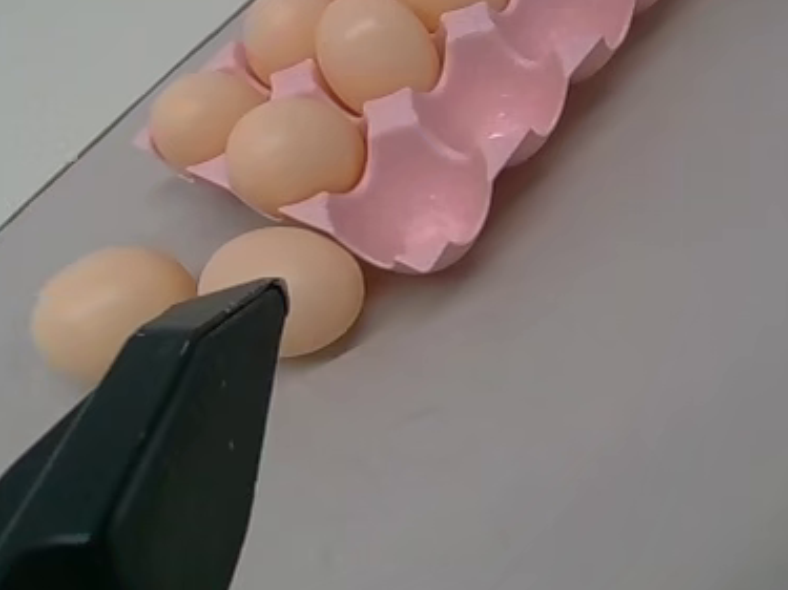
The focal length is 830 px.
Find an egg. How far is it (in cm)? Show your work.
Location: (324, 278)
Endpoints: (233, 239), (347, 329)
Apparent size = √((347 - 233)² + (329 - 239)²) = 145 px
Real size ≈ 4.2 cm
Distance = focal length · real size / apparent size = 830 · 4.2 / 145 = 24.0 cm
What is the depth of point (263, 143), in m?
0.253
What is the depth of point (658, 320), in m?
0.228
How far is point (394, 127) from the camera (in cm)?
26.1
